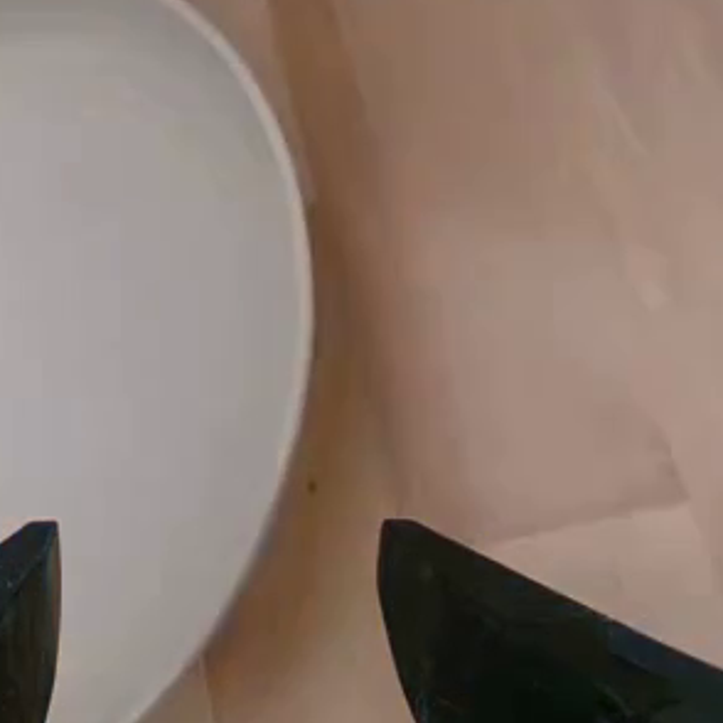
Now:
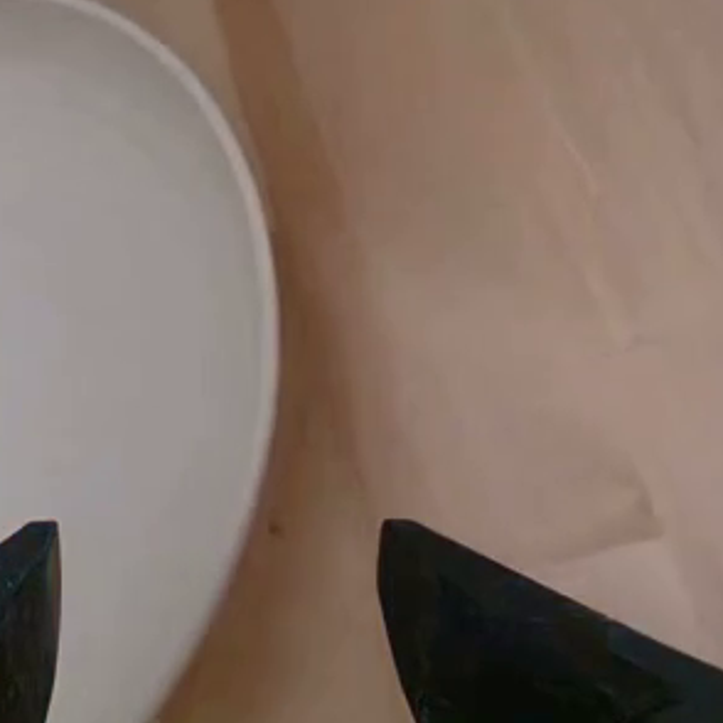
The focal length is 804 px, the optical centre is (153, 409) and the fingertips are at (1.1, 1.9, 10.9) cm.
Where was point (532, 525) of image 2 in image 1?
[558, 484]
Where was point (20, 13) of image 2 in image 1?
out of view
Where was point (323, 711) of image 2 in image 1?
[355, 657]
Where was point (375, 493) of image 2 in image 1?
[406, 453]
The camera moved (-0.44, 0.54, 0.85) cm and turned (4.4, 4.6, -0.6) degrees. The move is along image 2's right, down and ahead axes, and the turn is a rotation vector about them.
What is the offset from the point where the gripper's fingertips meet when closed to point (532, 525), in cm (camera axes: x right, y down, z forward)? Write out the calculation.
Same point in image 1: (558, 484)
Lens distortion: small
Without the rotation = (558, 484) rotated by (-4.4, -4.6, 0.6) degrees = (483, 547)
Parallax in x = 483 - 532 = -49 px
Pixels from centre = 483 - 153 = 330 px
Depth = (focal length · move right - pixels from centre · move ahead) / parallax = (804 · (-0.44) - 330 · 0.85) / (-49) = (-353.76 - 280.5) / (-49) = -634.26 / (-49) = 12.9 cm
Right of the camera = (x - centre x) · depth / focal length = (532 - 153) · 12.9 / 804 = 6.1 cm
Down from the camera = (y - centre y) · depth / focal length = (525 - 409) · 12.9 / 804 = 1.9 cm
From the fingertips = (right, down, depth) - fingertips = (6.1, 1.9, 12.9) - (1.1, 1.9, 10.9) = (5.0, 0.0, 2.0) cm
Would the fingertips close on that exact spot? no
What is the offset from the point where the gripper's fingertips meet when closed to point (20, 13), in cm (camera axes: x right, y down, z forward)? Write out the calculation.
Same point in image 1: out of view, so can't triangulate
Estimated depth ≈ 17.8 cm
Right of the camera = (x - centre x) · depth / focal length = (20 - 153) · 17.8 / 804 = -2.9 cm
Down from the camera = (y - centre y) · depth / focal length = (13 - 409) · 17.8 / 804 = -8.8 cm
From the fingertips = (right, down, depth) - fingertips = (-2.9, -8.8, 17.8) - (1.1, 1.9, 10.9) = (-4.0, -10.7, 6.9) cm
Would the fingertips close on that exact spot? no
